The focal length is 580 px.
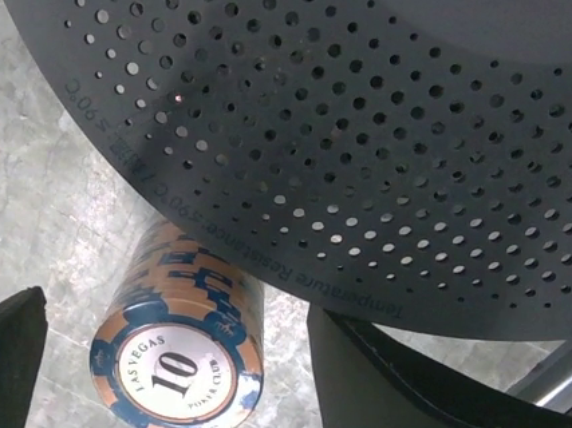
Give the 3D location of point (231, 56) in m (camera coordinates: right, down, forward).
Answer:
(-0.010, -0.028, 0.103)

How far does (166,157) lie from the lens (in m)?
0.109

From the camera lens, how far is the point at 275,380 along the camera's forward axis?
0.212 metres

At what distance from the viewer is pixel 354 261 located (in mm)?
118

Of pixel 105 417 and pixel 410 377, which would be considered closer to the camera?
pixel 410 377

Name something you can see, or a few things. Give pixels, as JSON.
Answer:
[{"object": "perforated grey ring", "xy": [422, 113]}]

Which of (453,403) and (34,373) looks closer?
(453,403)

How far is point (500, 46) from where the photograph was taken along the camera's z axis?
0.342 feet

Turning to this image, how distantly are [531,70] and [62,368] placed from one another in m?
0.183

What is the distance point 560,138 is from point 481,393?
0.163ft

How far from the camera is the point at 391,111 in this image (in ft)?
0.352

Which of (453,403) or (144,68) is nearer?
(453,403)

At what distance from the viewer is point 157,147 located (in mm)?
109

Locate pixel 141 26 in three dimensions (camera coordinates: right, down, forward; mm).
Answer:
(-25, -33, 100)

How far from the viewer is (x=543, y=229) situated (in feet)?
0.382

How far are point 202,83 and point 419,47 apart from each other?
37 millimetres

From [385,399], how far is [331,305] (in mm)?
36

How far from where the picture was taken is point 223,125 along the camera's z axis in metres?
0.107
